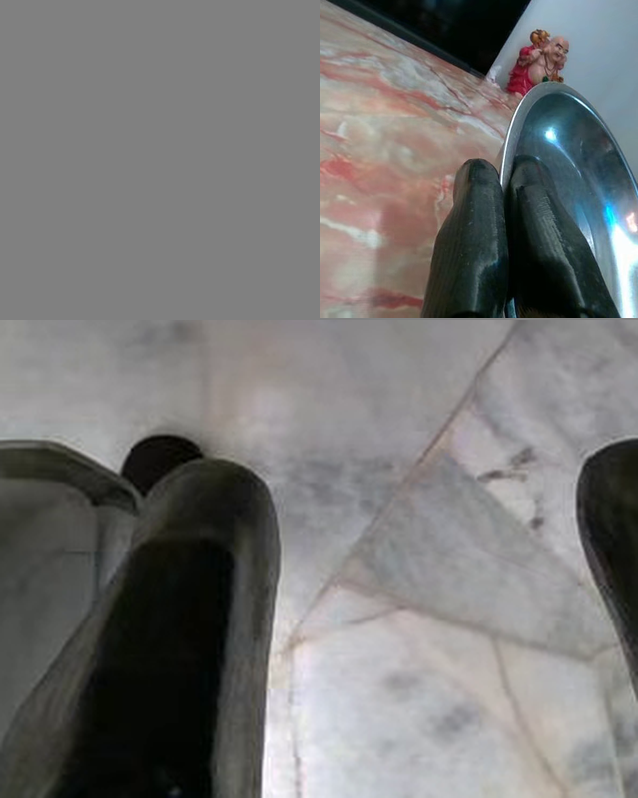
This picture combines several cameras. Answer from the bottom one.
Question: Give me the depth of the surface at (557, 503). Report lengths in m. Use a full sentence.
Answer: The photo places the surface at (557, 503) at a depth of 0.662 meters.

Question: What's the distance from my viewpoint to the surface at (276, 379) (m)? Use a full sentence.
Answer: The range from the camera to the surface at (276, 379) is 0.628 meters.

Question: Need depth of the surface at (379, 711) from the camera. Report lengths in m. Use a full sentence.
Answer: From the lens, the surface at (379, 711) is about 0.676 meters away.

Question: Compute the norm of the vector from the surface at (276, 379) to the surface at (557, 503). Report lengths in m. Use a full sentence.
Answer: A string stretched from the surface at (276, 379) to the surface at (557, 503) would measure 0.235 meters.

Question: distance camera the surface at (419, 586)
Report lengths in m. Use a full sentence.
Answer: Measured from the camera, the surface at (419, 586) is 0.663 meters away.

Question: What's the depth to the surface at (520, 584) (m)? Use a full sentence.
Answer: The estimated depth of the surface at (520, 584) from the camera is 0.668 meters.

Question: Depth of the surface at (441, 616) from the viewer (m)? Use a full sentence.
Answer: In this image, the depth of the surface at (441, 616) is roughly 0.668 meters.

